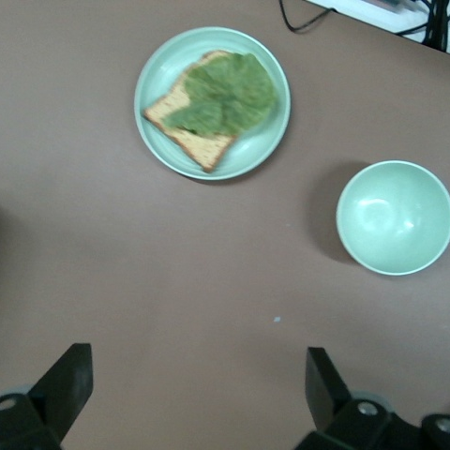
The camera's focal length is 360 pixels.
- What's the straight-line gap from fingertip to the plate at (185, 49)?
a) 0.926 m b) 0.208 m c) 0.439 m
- c)
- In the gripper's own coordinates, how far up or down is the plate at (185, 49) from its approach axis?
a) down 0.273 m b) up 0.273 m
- b)
